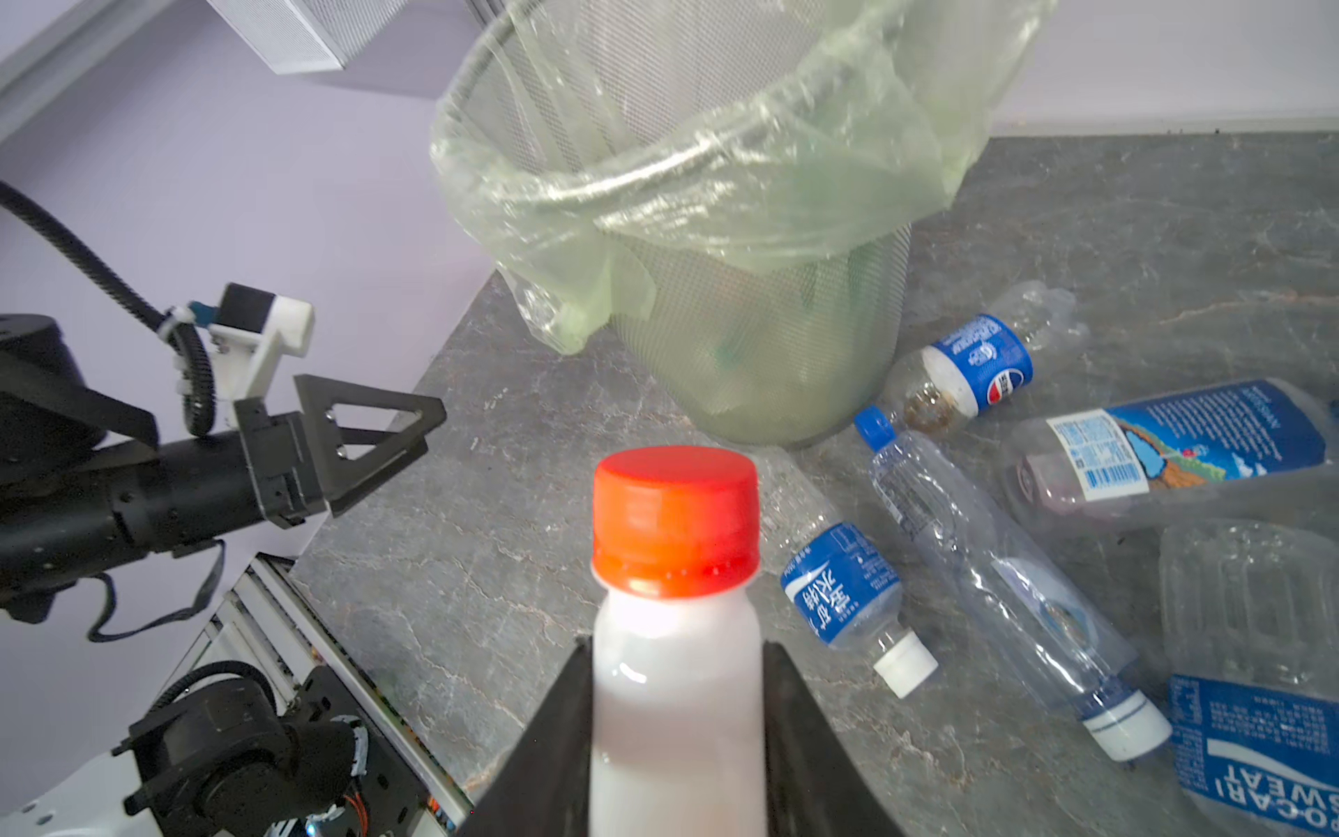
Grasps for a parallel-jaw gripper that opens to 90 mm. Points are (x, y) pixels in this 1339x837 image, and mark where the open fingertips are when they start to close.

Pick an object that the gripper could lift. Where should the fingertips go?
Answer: [[813, 657], [912, 568]]

